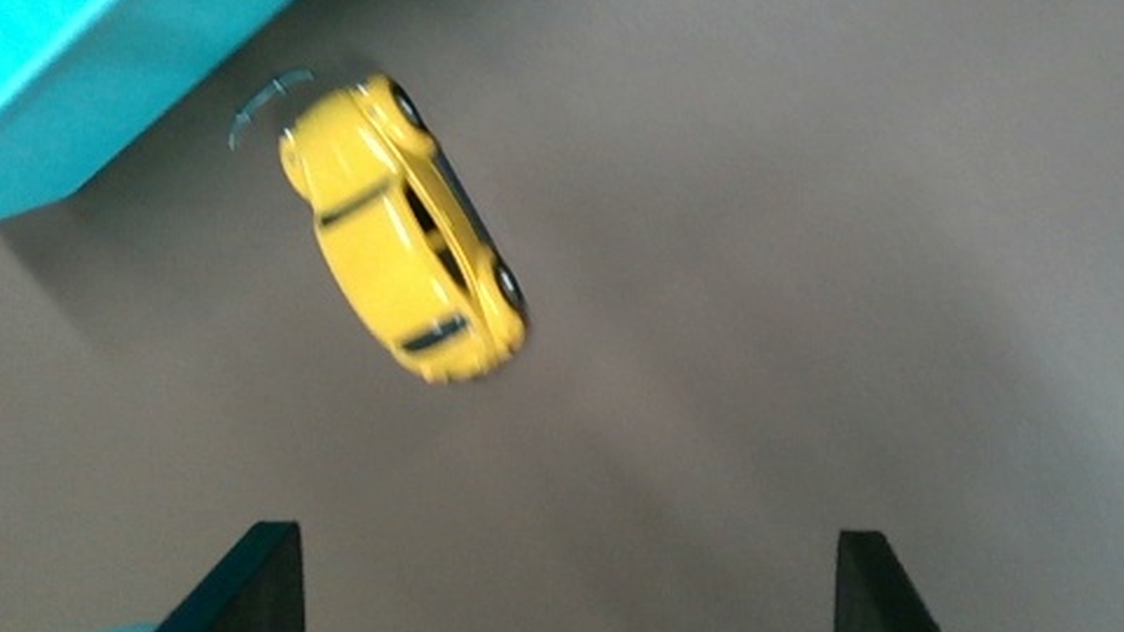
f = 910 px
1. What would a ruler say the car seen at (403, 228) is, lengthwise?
Looks like 107 mm.
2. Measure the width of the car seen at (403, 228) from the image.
I'd say 49 mm.
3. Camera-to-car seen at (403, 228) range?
It's roughly 286 mm from the lens.
